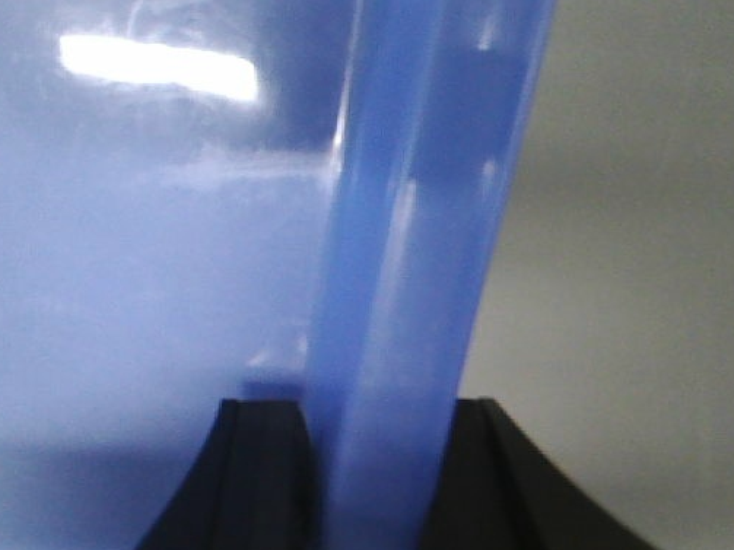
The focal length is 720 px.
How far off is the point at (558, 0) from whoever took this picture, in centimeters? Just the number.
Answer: 27.0
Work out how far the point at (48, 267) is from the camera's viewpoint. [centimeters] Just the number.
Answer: 12.3
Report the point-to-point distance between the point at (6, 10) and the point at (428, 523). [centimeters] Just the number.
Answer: 10.2
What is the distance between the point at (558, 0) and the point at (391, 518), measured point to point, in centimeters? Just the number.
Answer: 23.5
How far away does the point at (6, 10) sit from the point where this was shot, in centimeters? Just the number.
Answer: 11.6
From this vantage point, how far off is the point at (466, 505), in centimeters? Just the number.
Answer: 8.5
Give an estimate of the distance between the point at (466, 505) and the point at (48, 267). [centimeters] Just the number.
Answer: 8.1
